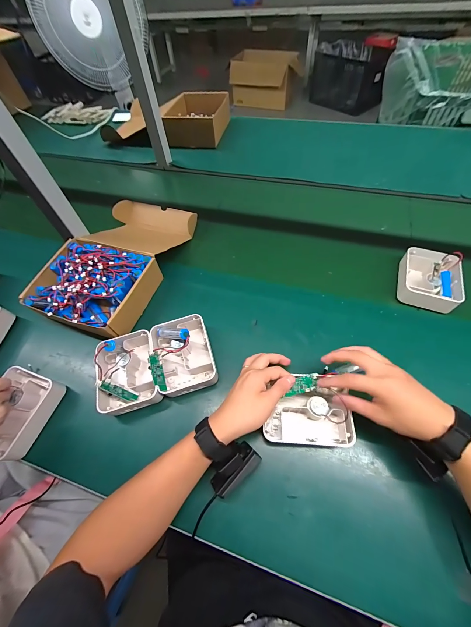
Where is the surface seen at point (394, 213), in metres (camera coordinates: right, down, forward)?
(0.436, -0.275, 0.685)

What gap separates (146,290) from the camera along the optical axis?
51.0 centimetres

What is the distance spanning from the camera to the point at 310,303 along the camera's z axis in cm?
50.4

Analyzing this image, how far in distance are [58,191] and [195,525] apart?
623 millimetres

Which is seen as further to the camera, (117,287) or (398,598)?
(117,287)

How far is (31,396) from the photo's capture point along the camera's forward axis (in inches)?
16.79

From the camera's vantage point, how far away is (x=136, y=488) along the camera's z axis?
311 millimetres

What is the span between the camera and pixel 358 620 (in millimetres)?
367

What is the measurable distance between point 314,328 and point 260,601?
0.427 m

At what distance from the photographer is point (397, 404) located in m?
0.297

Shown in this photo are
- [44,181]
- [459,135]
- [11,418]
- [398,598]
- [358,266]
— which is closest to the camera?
[398,598]

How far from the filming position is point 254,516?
0.341 m

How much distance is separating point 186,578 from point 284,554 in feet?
0.724

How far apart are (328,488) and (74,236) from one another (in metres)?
0.670

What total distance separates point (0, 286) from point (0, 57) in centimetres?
106.5

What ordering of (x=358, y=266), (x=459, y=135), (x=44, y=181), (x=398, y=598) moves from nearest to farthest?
(x=398, y=598)
(x=44, y=181)
(x=358, y=266)
(x=459, y=135)

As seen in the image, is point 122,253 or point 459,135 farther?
point 459,135

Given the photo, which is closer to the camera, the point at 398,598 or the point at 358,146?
the point at 398,598

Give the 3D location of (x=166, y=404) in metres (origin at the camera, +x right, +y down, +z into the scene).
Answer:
(-0.121, 0.158, 0.435)

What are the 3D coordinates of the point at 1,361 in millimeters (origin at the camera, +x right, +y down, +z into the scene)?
(-469, 96, 500)

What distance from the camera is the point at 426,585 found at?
0.299 m

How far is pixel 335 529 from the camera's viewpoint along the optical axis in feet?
1.075

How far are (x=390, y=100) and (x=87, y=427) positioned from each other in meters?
1.694
